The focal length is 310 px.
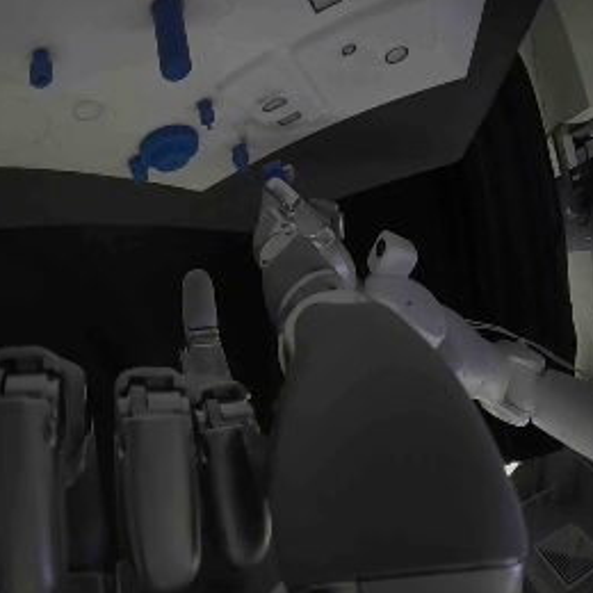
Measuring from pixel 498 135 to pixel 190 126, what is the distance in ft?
4.55

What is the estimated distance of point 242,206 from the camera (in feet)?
2.08

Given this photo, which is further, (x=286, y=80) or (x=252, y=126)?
(x=252, y=126)

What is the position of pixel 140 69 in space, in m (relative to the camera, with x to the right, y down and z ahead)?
(-0.100, -0.124, 0.166)

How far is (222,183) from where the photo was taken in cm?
46.8

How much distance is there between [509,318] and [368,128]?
1.08 m

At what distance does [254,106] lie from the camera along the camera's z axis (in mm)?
272

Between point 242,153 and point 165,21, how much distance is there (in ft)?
0.77

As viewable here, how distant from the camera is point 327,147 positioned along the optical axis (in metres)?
0.45

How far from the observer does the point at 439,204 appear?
113.3 centimetres

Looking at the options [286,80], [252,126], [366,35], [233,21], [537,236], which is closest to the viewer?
[233,21]

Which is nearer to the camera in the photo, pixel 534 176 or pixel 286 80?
pixel 286 80

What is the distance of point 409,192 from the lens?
1.10 metres

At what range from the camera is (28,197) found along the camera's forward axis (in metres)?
0.25

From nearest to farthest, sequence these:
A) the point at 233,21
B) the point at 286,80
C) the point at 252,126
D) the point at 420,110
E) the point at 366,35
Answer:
the point at 233,21 < the point at 366,35 < the point at 286,80 < the point at 252,126 < the point at 420,110

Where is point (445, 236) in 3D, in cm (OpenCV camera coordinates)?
(58.9, -20.0, 112.6)

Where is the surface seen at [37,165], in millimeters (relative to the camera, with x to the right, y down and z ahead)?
(-237, -107, 212)

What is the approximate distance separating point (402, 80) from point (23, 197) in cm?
41.7

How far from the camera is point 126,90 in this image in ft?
0.59

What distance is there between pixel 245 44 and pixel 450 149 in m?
0.52

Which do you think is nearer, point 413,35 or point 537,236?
point 413,35

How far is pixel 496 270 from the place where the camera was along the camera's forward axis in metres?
1.12

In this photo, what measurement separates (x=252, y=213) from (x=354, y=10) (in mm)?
531
